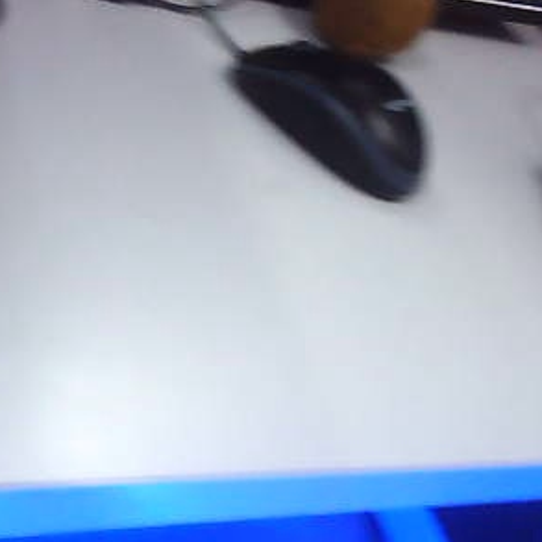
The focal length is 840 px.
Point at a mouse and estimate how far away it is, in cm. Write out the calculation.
Location: (341, 108)
Edges: (261, 48), (421, 168)
Size in pixels = sqrt((421 - 261)^2 + (168 - 48)^2) = 200 px
Physical size ≈ 9.5 cm
Distance = focal length * physical size / size in pixels = 840 * 9.5 / 200 = 39.9 cm
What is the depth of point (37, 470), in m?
0.23
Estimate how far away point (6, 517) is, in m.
0.22
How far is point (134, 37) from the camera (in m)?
0.40
